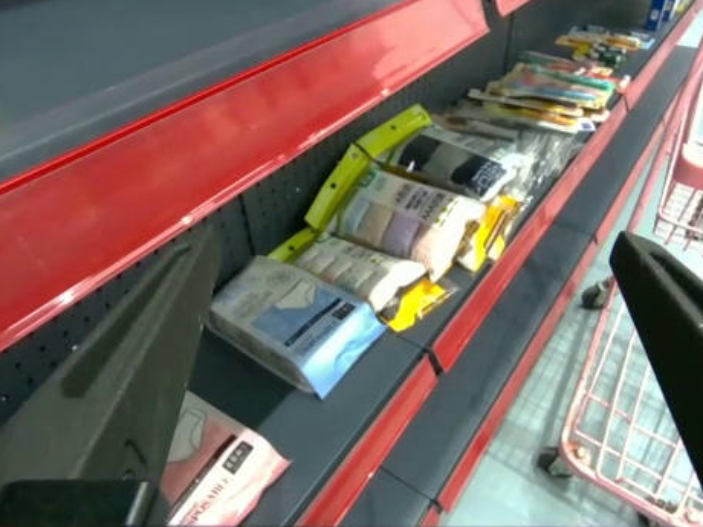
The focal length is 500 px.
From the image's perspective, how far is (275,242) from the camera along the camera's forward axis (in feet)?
2.414

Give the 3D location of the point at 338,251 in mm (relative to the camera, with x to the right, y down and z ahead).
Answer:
(-16, -15, 662)

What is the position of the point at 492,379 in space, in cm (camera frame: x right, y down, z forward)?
(27.2, 22.4, 93.4)

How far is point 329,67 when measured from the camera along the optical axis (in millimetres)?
217

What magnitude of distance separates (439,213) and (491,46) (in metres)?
0.597

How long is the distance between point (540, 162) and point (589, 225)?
1.745 ft

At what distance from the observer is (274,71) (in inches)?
7.71

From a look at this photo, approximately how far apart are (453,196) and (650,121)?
1230 millimetres

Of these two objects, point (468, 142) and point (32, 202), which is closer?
point (32, 202)

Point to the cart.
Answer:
(690, 124)

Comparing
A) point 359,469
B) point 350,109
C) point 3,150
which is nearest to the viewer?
point 3,150

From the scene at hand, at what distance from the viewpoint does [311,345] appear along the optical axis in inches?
20.68

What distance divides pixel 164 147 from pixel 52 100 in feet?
0.111

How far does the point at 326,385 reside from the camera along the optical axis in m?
0.524

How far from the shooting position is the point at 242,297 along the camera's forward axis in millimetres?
604

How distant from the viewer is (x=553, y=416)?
101.7 cm

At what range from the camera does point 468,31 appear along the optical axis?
299 millimetres

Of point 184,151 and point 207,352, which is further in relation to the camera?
point 207,352
